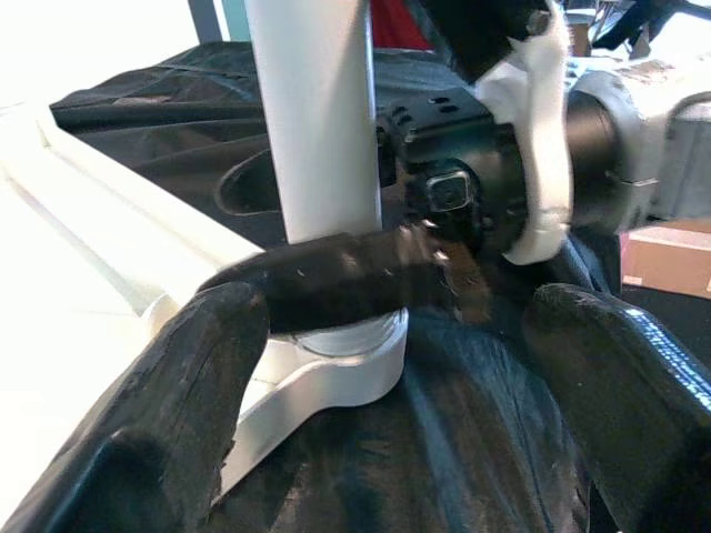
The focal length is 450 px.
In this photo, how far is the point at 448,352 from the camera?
0.221 meters

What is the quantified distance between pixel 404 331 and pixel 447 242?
7.1cm

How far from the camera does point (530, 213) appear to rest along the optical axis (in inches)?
5.62

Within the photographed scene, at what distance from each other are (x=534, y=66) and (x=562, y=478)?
150mm

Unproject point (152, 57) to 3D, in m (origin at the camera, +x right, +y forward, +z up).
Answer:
(-0.336, 0.711, 0.336)

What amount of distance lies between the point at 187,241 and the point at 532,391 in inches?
8.31

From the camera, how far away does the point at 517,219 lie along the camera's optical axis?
0.145 metres

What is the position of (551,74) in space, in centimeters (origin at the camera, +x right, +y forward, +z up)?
(5.1, 12.2, 5.2)

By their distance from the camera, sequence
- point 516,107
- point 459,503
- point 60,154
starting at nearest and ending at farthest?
point 516,107
point 459,503
point 60,154

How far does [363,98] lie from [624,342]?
0.322ft

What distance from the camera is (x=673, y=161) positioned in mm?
147

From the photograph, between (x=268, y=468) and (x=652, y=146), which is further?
(x=268, y=468)

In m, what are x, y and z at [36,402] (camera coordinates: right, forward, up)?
(-0.136, 0.185, -0.056)

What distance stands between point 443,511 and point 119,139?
17.34 inches

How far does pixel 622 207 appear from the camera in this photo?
0.157m

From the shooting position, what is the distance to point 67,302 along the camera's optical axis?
231 millimetres

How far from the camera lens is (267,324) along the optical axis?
0.328ft

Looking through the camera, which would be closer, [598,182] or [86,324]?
[598,182]

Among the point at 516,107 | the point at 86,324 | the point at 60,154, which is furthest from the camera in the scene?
the point at 60,154

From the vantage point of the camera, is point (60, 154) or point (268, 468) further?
point (60, 154)

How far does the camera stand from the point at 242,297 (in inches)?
3.41

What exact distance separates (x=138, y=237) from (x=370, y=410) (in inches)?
7.43

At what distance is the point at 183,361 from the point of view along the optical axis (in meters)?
0.067
